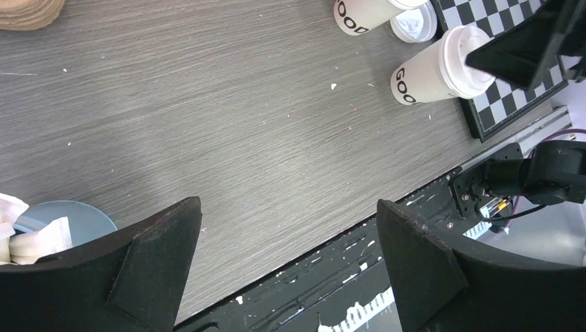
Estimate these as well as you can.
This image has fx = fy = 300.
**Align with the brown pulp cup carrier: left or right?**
left

